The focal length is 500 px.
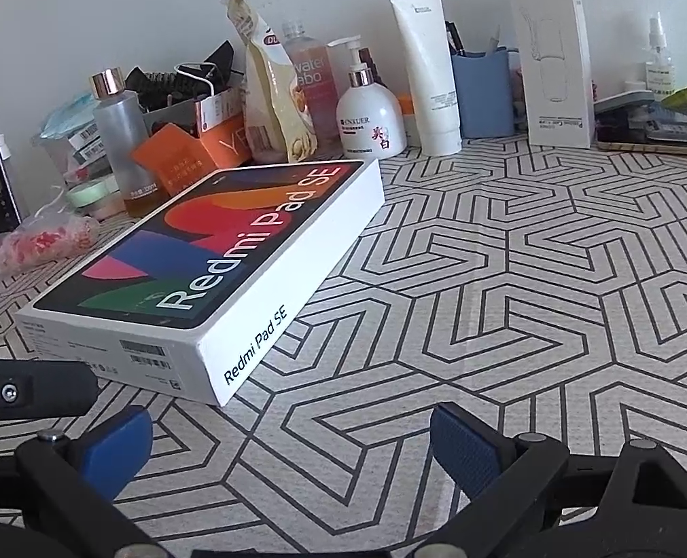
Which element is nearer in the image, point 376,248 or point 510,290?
point 510,290

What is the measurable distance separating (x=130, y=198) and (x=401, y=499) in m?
0.508

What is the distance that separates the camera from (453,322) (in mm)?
275

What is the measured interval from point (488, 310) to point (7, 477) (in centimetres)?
25.0

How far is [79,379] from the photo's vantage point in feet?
0.484

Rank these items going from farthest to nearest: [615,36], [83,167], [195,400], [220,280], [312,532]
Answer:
[83,167], [615,36], [220,280], [195,400], [312,532]

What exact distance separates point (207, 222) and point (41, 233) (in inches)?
10.22

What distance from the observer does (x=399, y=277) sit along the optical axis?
1.077ft

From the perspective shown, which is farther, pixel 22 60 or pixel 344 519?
pixel 22 60

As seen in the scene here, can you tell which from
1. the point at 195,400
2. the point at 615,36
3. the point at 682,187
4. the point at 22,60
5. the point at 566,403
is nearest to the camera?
the point at 566,403

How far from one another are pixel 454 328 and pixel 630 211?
0.658ft

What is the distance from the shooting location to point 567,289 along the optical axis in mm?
280

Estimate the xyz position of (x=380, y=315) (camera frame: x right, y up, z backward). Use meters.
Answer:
(0.021, -0.021, -0.294)

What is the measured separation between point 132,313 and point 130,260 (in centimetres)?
8.8

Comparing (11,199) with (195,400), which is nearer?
(195,400)

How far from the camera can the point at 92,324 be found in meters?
0.262

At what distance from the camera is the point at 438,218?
1.309 feet

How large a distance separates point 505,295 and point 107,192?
51.7cm

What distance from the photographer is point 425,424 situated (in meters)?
0.213

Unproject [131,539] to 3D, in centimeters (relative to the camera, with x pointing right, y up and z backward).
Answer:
(-2.7, -3.5, -5.7)

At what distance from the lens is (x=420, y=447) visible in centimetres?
20.2

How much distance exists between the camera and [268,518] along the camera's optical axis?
0.596 ft

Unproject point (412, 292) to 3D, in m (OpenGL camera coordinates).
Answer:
(0.043, -0.008, -0.309)
